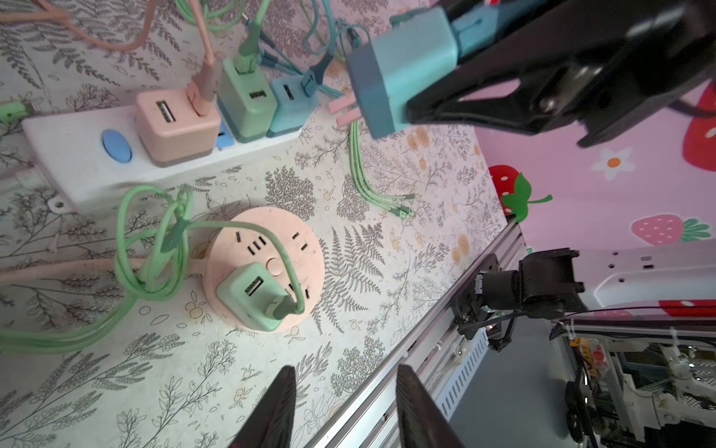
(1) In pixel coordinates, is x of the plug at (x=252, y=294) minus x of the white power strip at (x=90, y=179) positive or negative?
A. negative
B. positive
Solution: B
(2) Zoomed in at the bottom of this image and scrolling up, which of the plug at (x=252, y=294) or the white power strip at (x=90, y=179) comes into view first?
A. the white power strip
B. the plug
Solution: B
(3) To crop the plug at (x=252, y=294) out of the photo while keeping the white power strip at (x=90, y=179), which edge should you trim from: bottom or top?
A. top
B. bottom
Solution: B
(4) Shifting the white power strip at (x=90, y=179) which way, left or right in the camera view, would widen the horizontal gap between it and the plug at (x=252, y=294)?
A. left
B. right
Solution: A
